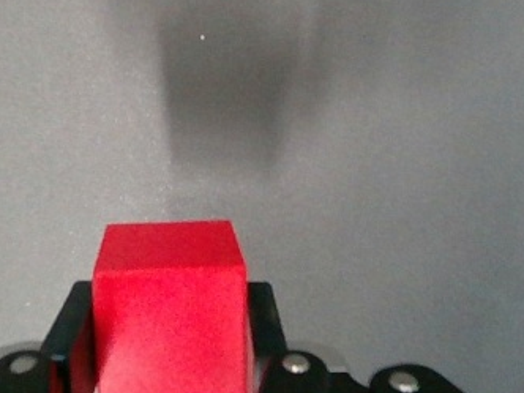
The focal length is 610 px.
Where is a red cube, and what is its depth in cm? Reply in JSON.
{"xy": [169, 280], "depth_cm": 13.7}
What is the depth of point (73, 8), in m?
0.197
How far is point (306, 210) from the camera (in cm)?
22.0
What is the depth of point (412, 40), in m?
0.197
